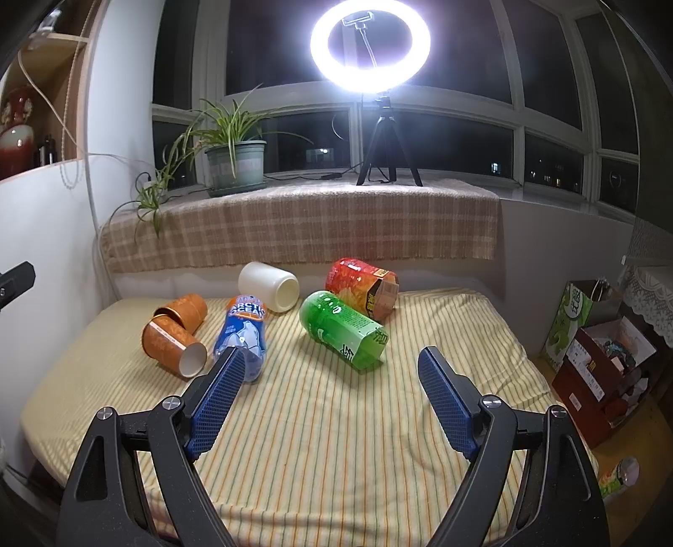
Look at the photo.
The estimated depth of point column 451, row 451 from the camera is 19.0 cm.
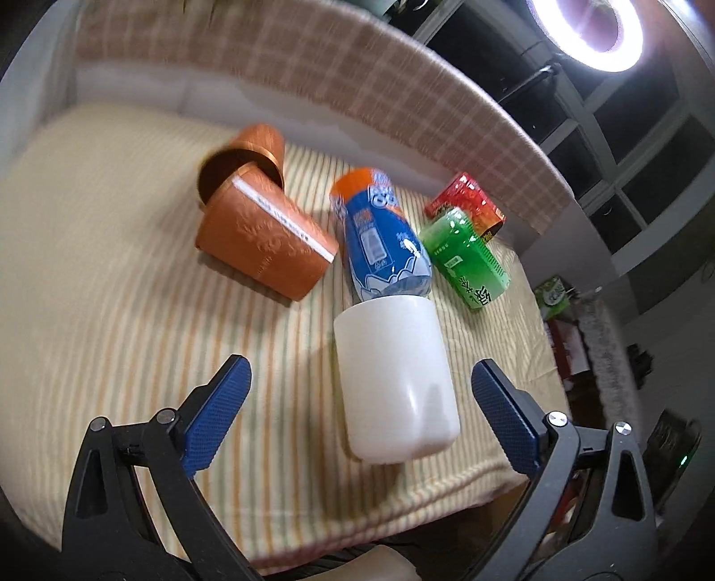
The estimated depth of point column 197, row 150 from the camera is 23.5 cm.
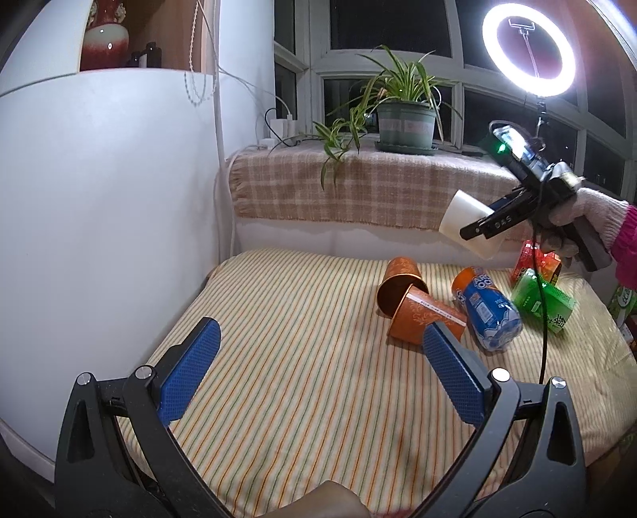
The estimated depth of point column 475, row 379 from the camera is 6.2 cm.
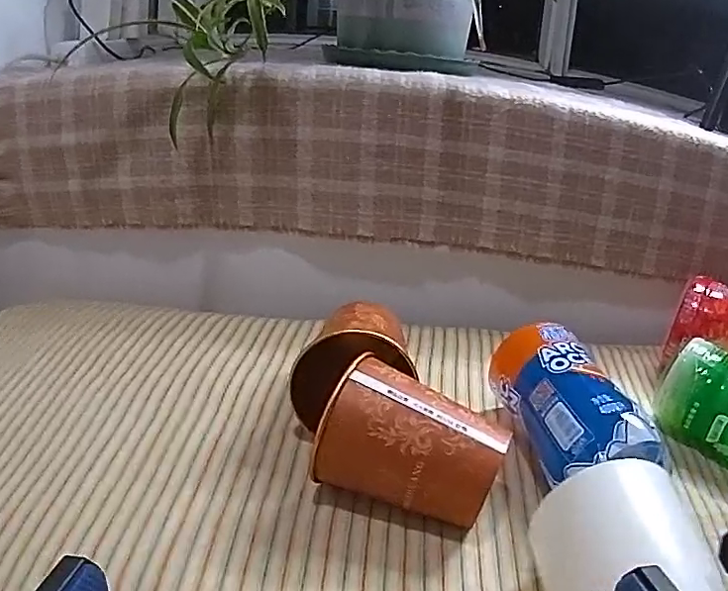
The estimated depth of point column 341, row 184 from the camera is 47.1 cm.
